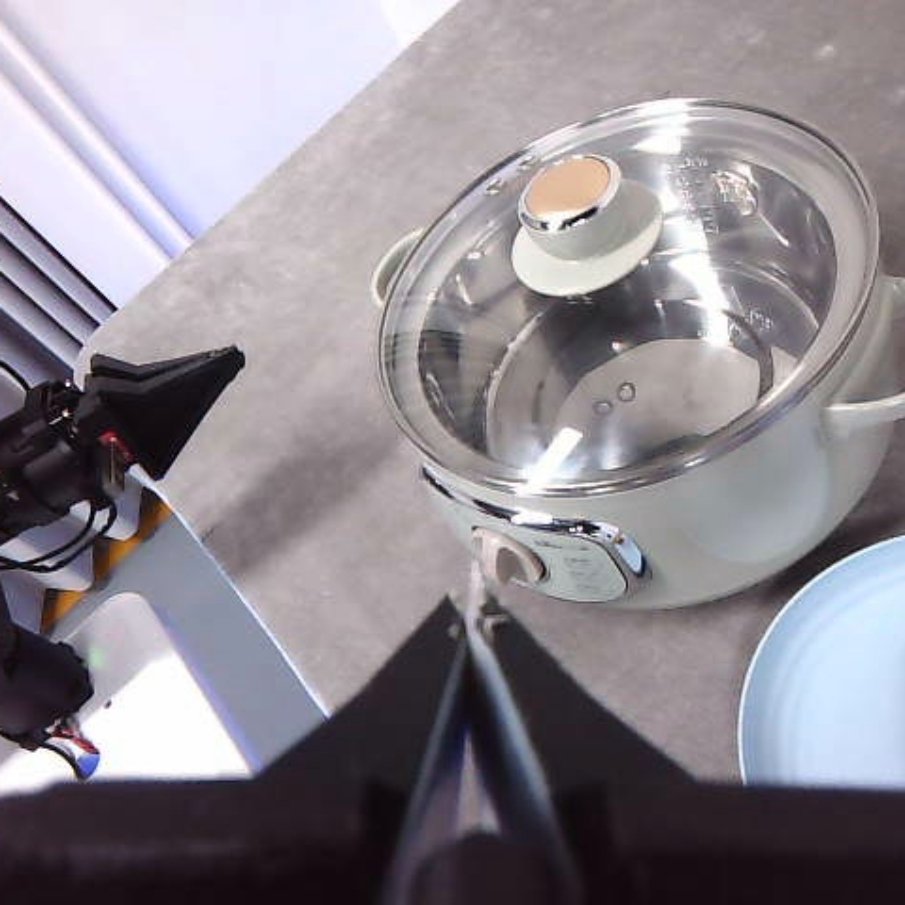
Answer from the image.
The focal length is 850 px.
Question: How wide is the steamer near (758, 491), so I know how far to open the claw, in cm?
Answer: 22.8cm.

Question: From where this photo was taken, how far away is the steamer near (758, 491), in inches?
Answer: 14.0in.

